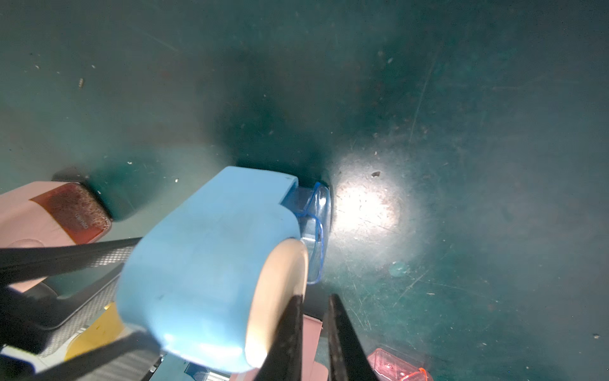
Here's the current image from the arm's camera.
What depth does the camera see point (x=154, y=237) at? Tell me briefly.
Answer: The camera is separated from point (x=154, y=237) by 9 cm.
What's the z-distance of point (x=84, y=201) from the camera? Tell me briefly.
Answer: From the lens, point (x=84, y=201) is about 20 cm away.
Find which of point (x=218, y=237) and point (x=517, y=208) lies farther from the camera. Tell me briefly.
Answer: Of the pair point (x=218, y=237) and point (x=517, y=208), the one farther out is point (x=517, y=208).
I want the depth gap: how far behind point (x=214, y=283) is point (x=227, y=204)? Tell me briefly.
Answer: Point (x=227, y=204) is farther from the camera than point (x=214, y=283) by 3 cm.
Distance of point (x=372, y=242) from camera < 20 cm?
Answer: Yes
